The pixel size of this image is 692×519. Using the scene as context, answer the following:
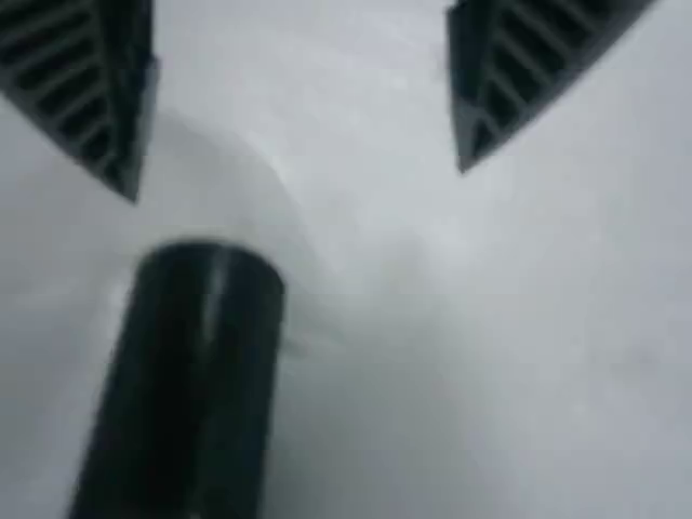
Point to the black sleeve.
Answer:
[185, 380]

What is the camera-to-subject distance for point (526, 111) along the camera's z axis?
7.3 cm

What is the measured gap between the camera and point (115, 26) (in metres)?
0.07

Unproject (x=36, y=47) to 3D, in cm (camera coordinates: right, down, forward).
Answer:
(-4.4, -2.9, 6.7)

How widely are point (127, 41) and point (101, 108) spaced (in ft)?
0.04

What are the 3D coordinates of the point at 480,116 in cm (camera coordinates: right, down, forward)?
(2.0, -2.3, 7.9)

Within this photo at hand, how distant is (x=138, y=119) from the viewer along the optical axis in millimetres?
89

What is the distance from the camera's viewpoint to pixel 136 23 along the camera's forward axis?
0.254 ft

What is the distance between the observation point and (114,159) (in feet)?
0.28

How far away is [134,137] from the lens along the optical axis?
8.8cm

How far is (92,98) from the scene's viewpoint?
0.08 meters

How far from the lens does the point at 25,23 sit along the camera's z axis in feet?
0.21
